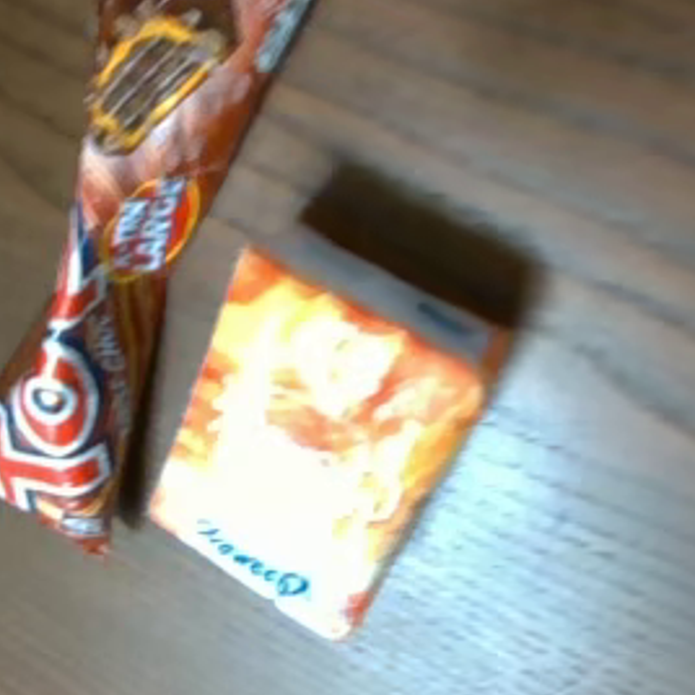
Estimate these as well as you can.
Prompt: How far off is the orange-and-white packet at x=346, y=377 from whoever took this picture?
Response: about 156 mm

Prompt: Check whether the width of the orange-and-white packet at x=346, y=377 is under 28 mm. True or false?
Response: false

